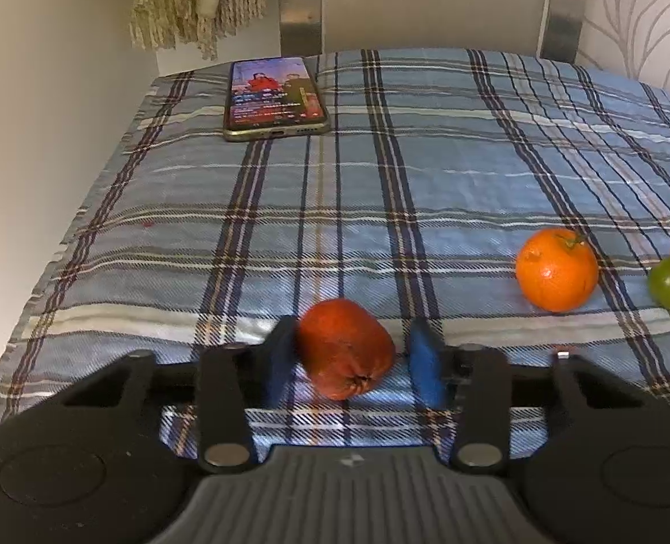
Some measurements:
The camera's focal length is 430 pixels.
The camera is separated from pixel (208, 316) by 179 millimetres.
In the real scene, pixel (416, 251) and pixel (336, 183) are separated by 71 millimetres, point to point.
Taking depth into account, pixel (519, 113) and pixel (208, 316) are 304 millimetres apart.
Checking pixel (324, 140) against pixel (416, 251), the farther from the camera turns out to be pixel (324, 140).
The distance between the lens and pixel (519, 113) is 328 millimetres.
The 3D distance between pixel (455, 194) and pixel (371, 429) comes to 154 millimetres.
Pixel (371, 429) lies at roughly 142 millimetres from the camera.
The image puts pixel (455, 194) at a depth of 243 millimetres.
